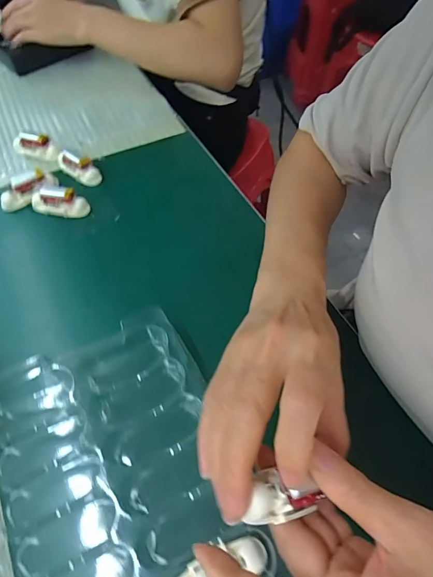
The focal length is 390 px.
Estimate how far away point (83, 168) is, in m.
0.438
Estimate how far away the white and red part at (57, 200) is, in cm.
41.4
